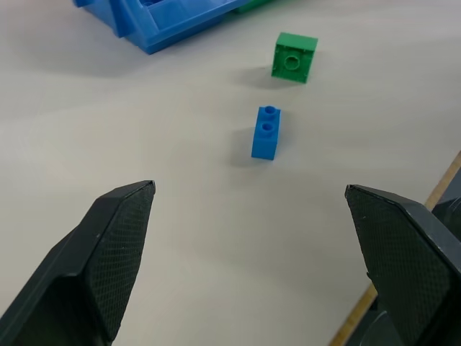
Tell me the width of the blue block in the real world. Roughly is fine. 16 mm
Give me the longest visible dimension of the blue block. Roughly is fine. 38 mm
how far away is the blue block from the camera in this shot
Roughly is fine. 181 mm
